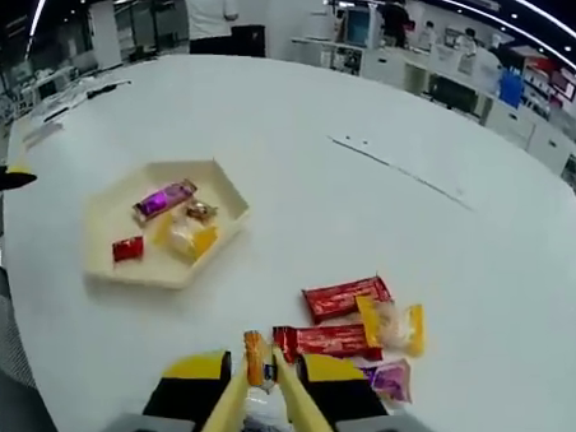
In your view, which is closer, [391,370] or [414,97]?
[391,370]

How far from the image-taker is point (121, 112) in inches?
24.73

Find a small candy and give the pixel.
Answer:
(261, 360)

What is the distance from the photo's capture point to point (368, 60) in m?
1.965

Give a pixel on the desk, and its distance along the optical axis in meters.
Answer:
[475,244], 0.312 meters

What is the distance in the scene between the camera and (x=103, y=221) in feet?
0.963

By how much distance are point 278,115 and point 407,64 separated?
195.9 centimetres

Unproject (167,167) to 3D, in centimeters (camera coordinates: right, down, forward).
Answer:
(-16.9, -7.1, 35.2)

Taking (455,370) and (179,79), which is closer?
(455,370)

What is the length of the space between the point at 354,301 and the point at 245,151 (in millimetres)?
313

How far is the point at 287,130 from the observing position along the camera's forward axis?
51.2cm

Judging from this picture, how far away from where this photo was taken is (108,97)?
0.787 m

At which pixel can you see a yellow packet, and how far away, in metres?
[391, 324], 0.205 metres

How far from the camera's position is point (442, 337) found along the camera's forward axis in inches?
8.48

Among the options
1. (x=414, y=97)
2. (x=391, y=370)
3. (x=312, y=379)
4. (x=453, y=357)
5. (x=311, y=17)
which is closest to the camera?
(x=312, y=379)

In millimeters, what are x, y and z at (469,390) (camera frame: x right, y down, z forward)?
(178, 159, 170)

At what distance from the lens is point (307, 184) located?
1.251 feet

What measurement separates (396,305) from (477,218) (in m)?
0.241

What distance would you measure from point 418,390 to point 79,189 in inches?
21.48

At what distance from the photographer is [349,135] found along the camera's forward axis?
51.3 cm

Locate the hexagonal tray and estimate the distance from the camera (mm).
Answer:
[103,222], 292 mm
